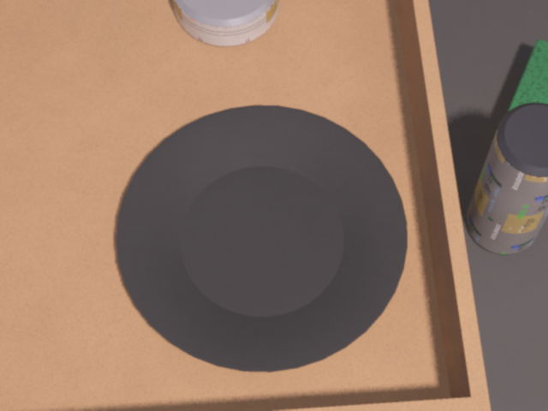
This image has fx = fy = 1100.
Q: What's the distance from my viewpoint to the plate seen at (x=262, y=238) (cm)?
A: 79.9 cm.
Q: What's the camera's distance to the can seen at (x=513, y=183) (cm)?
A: 70.0 cm.
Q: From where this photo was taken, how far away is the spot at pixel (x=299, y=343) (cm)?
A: 75.5 cm.
